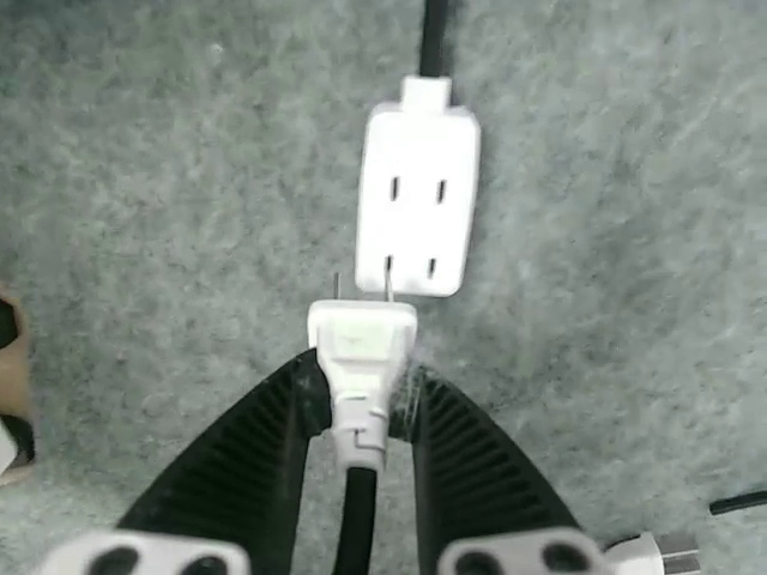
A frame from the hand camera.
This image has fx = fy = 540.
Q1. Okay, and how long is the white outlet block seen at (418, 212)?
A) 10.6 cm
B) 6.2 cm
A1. B) 6.2 cm

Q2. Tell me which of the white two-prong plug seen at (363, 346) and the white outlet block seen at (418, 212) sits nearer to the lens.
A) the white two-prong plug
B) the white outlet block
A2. A) the white two-prong plug

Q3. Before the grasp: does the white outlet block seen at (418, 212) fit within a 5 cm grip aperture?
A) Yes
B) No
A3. A) Yes

